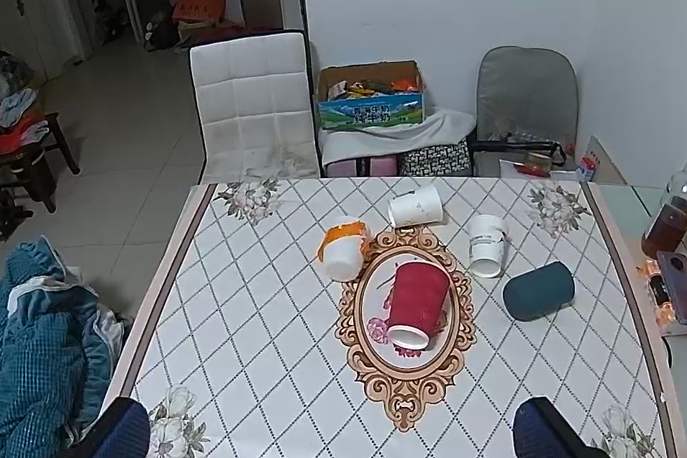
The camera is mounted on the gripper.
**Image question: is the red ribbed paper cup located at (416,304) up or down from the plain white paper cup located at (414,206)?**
down

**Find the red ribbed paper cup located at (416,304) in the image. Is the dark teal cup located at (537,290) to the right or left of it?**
right

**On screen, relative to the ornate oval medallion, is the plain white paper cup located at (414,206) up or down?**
up

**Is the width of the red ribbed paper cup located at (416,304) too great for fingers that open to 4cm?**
yes

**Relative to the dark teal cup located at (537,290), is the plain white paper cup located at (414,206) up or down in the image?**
up

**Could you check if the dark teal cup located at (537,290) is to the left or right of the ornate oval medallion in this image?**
right

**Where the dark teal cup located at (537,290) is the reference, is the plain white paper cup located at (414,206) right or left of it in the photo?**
left

